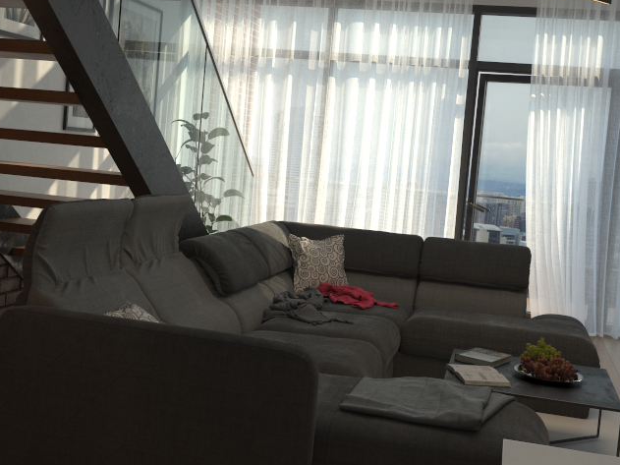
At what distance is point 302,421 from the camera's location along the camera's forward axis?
102 inches

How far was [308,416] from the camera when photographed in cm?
260

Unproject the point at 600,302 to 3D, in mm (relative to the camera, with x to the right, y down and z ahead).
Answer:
(2188, 523, 6607)

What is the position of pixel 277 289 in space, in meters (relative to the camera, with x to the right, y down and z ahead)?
(-0.18, 0.31, 4.80)

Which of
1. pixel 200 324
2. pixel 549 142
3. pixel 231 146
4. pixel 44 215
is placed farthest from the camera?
pixel 549 142

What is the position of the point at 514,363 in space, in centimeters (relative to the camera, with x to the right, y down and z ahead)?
(94, 60, 404)

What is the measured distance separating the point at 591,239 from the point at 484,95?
1.48 m

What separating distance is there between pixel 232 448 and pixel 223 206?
2671 millimetres

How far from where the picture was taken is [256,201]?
7224 mm

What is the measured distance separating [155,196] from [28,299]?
0.95m

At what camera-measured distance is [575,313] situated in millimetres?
6552

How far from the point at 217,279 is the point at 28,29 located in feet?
6.66

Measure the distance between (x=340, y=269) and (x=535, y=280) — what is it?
196cm

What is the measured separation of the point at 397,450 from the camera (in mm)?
2642

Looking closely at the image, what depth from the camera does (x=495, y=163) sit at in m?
7.18

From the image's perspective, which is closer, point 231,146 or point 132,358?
point 132,358

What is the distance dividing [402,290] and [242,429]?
274 cm

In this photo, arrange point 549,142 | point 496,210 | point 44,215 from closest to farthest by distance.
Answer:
point 44,215 → point 549,142 → point 496,210

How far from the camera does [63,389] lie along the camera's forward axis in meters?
2.75

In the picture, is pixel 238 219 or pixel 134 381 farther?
pixel 238 219

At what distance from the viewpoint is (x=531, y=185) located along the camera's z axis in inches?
262

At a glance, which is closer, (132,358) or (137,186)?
(132,358)

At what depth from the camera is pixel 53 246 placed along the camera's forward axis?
296 cm
